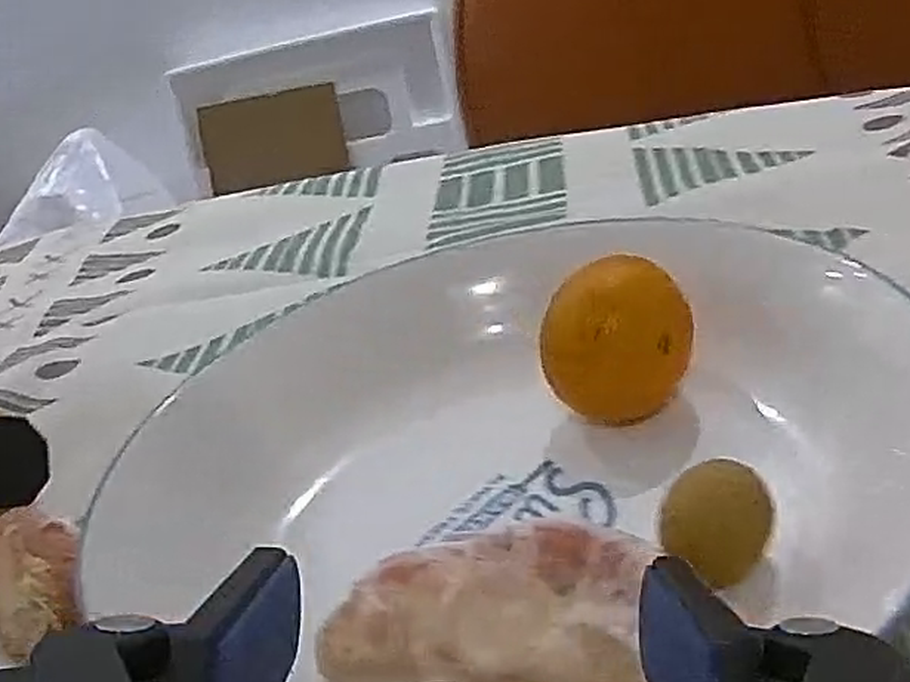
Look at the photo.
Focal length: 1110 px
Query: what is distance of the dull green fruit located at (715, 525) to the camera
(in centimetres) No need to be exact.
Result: The camera sees the dull green fruit located at (715, 525) at a depth of 22 cm.
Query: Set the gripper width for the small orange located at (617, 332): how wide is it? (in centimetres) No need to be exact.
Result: The breadth of the small orange located at (617, 332) is about 4 cm.
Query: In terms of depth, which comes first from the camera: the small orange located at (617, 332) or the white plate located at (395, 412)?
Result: Between the small orange located at (617, 332) and the white plate located at (395, 412), the one that comes first in depth is the small orange.
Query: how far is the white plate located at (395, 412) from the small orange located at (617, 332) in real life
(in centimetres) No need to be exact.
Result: As the crow flies, the small orange located at (617, 332) to the white plate located at (395, 412) is 8 cm.
